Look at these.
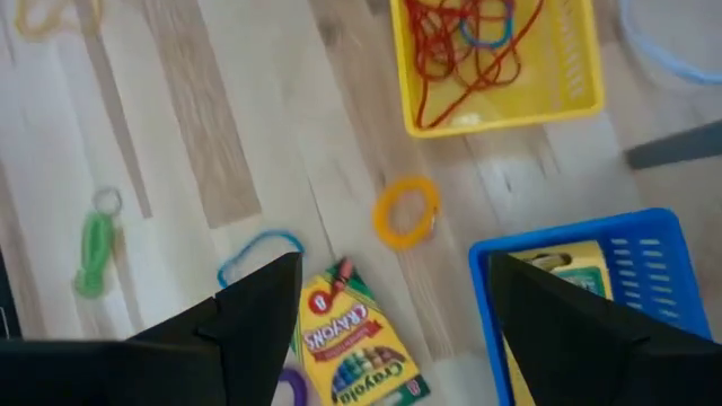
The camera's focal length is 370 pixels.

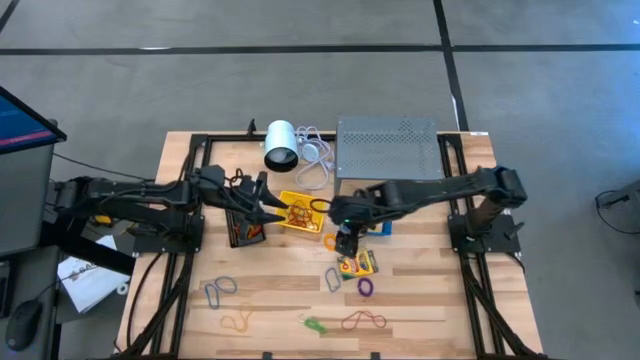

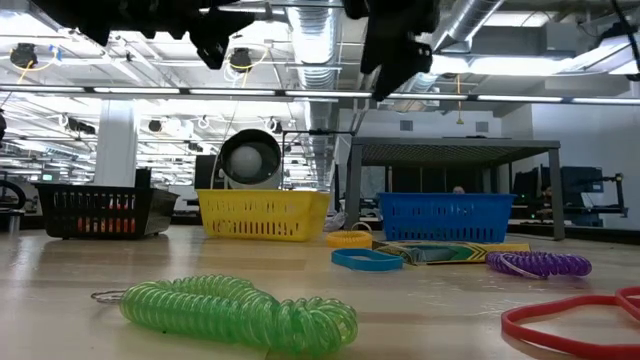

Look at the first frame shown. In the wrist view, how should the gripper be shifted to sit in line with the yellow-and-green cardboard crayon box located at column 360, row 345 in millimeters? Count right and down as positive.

[-11, +131]

